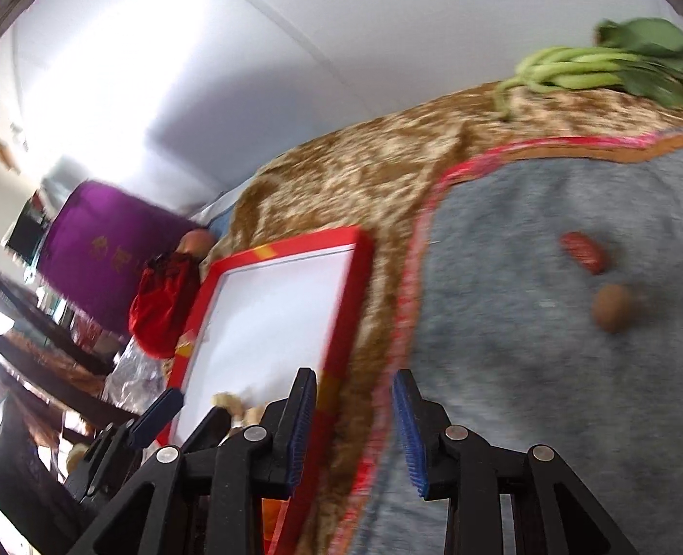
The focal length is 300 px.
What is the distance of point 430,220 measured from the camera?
20.2cm

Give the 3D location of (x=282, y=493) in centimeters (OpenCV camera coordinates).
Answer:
(-1.6, 5.5, 6.1)

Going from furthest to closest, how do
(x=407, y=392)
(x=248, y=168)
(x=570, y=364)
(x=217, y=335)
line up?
1. (x=248, y=168)
2. (x=217, y=335)
3. (x=570, y=364)
4. (x=407, y=392)

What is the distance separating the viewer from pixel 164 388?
1.343 feet

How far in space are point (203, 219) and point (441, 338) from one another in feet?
2.11

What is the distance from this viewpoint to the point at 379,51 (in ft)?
0.83

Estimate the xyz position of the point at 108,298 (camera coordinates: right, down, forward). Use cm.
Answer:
(-43.6, 2.9, 43.4)

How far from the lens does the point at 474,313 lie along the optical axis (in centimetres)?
16.4

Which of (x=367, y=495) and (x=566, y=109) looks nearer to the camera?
(x=367, y=495)

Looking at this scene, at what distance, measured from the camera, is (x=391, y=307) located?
0.20 m

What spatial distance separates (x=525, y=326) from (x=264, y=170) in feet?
1.26

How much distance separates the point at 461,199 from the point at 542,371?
123 millimetres

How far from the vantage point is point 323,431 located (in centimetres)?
18.0

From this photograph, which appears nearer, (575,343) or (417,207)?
(575,343)

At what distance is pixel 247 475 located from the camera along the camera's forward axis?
58 millimetres

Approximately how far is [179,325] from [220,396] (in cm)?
18.2

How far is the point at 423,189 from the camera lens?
0.23 metres
